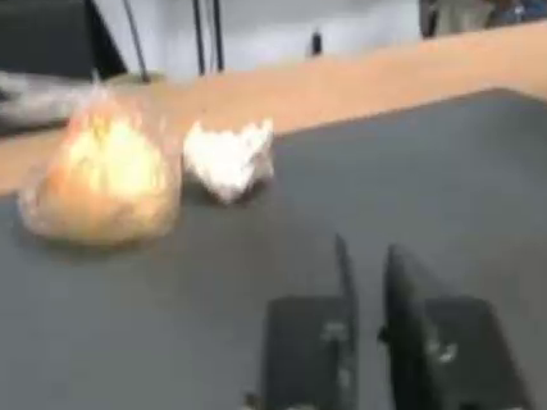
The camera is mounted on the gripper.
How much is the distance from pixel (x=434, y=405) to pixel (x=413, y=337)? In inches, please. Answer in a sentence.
The distance of pixel (x=434, y=405) from pixel (x=413, y=337) is about 0.7 in.
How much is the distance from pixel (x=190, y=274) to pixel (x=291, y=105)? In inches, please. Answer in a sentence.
The distance of pixel (x=190, y=274) from pixel (x=291, y=105) is about 11.9 in.
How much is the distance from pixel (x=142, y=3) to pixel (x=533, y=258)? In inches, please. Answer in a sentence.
The distance of pixel (x=142, y=3) from pixel (x=533, y=258) is about 111.3 in.
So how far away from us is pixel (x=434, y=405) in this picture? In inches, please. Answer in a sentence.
Relative to the camera, pixel (x=434, y=405) sits at a depth of 3.8 in.
